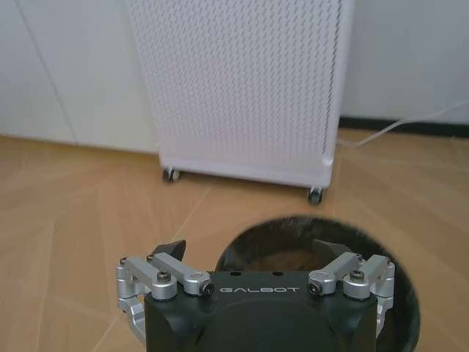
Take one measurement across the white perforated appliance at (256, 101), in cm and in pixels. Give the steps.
True size: about 53.1 cm
Endpoints: (151, 101), (340, 101)
Size in pixels = 340 - 151 = 189 px
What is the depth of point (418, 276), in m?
0.637
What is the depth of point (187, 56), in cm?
73.9
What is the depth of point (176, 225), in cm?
82.8
